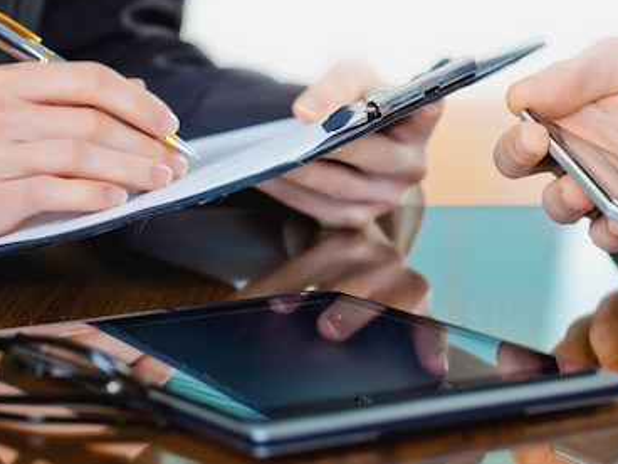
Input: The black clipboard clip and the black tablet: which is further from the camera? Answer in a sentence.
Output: Of the two, the black clipboard clip and the black tablet, the farther is the black clipboard clip.
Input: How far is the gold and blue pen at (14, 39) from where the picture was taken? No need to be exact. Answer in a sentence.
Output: The z-distance from the camera to the gold and blue pen at (14, 39) is 40 inches.
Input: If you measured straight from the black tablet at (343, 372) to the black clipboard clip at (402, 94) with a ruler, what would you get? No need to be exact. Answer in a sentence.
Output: The black clipboard clip at (402, 94) lies at a distance from the black tablet at (343, 372) of about 7 inches.
